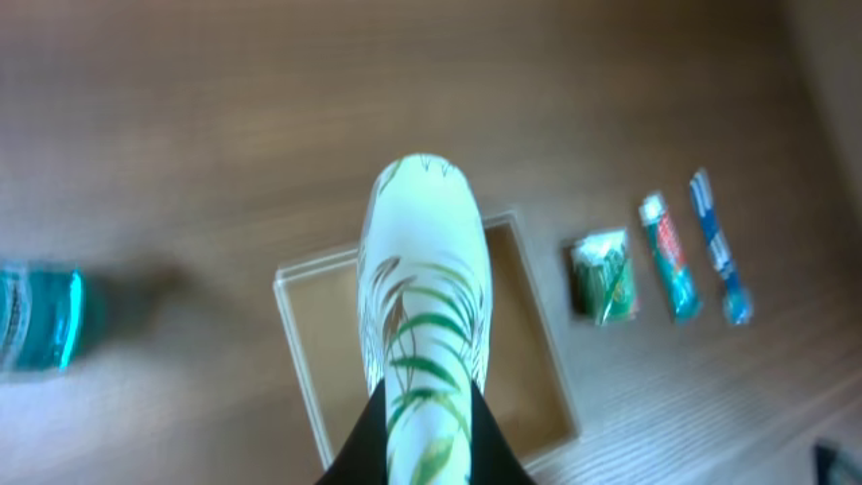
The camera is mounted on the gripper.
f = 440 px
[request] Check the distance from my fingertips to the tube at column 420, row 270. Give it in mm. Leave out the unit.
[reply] 35
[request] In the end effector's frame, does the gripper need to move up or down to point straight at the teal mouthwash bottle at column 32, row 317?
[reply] down
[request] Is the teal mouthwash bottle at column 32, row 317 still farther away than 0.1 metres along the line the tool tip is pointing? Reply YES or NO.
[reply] YES
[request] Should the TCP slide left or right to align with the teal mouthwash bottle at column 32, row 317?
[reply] left
